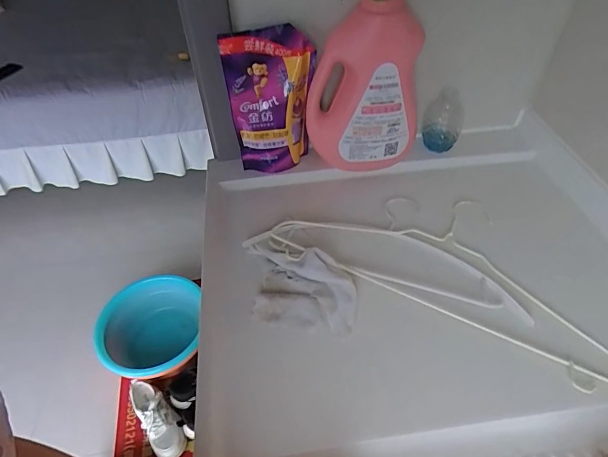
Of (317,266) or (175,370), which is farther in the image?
(175,370)

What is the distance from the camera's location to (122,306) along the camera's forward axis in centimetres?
147.4

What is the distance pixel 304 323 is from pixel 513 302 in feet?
0.85

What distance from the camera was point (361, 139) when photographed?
0.62 metres

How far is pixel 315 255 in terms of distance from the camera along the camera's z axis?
52.2cm

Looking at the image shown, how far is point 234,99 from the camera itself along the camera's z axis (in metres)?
0.59

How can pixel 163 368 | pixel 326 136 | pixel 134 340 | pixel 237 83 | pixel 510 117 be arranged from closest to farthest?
pixel 237 83 < pixel 326 136 < pixel 510 117 < pixel 163 368 < pixel 134 340

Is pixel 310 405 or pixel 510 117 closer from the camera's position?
pixel 310 405

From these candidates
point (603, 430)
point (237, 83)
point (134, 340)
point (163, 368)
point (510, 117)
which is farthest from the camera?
point (134, 340)

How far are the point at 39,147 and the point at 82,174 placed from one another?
0.18m

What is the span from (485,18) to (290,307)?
49.6cm

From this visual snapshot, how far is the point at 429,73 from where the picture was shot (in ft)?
2.09

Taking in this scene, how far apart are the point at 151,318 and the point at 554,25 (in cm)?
145.6

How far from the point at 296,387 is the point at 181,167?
4.934 feet

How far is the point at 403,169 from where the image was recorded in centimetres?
67.5

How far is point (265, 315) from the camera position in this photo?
49.2cm

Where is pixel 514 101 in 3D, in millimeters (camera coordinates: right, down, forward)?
(367, -222, 702)

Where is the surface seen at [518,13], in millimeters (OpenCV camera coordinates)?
(313, -314, 587)

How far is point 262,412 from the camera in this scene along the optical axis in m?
0.50

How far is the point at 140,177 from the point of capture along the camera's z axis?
70.46 inches

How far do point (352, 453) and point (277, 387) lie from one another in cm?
13.0

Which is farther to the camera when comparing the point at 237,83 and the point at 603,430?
the point at 237,83

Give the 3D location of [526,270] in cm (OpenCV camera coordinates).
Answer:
(33.1, 6.3, 59.9)
